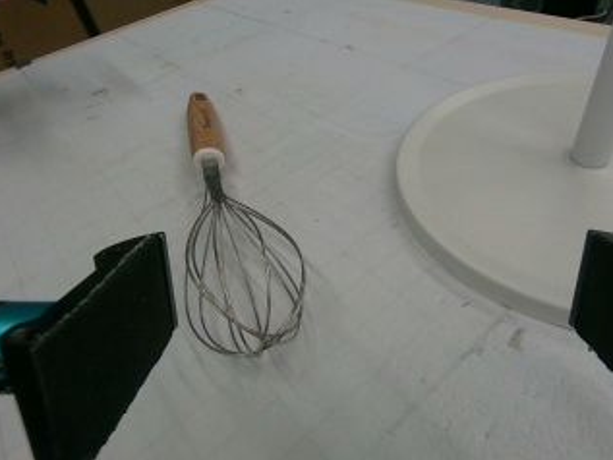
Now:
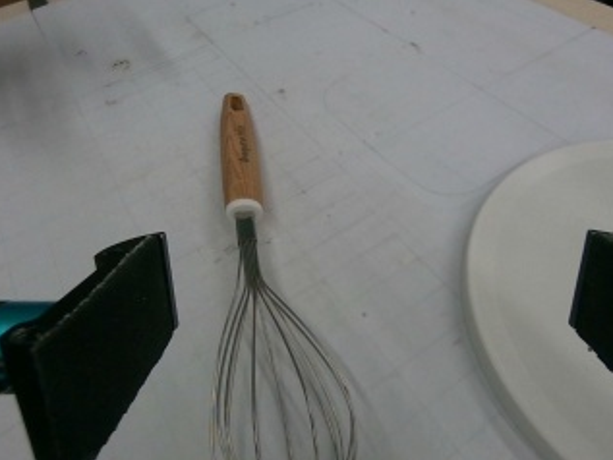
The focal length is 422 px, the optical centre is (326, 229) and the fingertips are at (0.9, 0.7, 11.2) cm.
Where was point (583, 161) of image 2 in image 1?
[485, 94]
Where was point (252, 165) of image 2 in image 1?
[214, 130]
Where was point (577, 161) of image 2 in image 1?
[481, 96]
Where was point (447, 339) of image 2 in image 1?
[387, 225]
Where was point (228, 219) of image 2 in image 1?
[195, 168]
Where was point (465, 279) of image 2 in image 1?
[397, 184]
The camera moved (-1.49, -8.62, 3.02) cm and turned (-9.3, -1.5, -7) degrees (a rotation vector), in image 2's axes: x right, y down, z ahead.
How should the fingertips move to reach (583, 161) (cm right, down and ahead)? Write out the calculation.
Match in image 1: (485, 94)
Lens distortion: small
Without the rotation = (485, 94) rotated by (9.3, 1.5, 7) degrees = (530, 35)
Parallax in y = 35 − 161 = -126 px
Pixels from centre = 35 − 229 = -194 px
Depth = (focal length × move down − pixels from centre × move ahead) / parallax = (422 × (-8.62) − (-194) × 3.02) / (-126) = (-3637.64 − (-585.88)) / (-126) = -3051.76 / (-126) = 24.2 cm
Right of the camera ≈ 14.9 cm
Down from the camera ≈ -3.9 cm
From the fingertips = (right, down, depth) − fingertips = (14.9, -3.9, 24.2) − (0.9, 0.7, 11.2) = (14.0, -4.6, 13.0) cm
If I closed now, would that point be between the fingertips? no
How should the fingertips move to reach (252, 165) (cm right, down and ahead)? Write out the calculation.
Match in image 1: (214, 130)
Lens distortion: small
Without the rotation = (214, 130) rotated by (9.3, 1.5, 7) degrees = (238, 42)
Parallax in y = 42 − 165 = -123 px
Pixels from centre = 42 − 229 = -187 px
Depth = (focal length × move down − pixels from centre × move ahead) / parallax = (422 × (-8.62) − (-187) × 3.02) / (-123) = (-3637.64 − (-564.74)) / (-123) = -3072.9 / (-123) = 25.0 cm
Right of the camera = (x − centre x) × depth / focal length = (252 − 326) × 25.0 / 422 = -4.4 cm
Down from the camera = (y − centre y) × depth / focal length = (165 − 229) × 25.0 / 422 = -3.8 cm
From the fingertips = (right, down, depth) − fingertips = (-4.4, -3.8, 25.0) − (0.9, 0.7, 11.2) = (-5.3, -4.5, 13.8) cm
If I closed now, would that point be between the fingertips? no
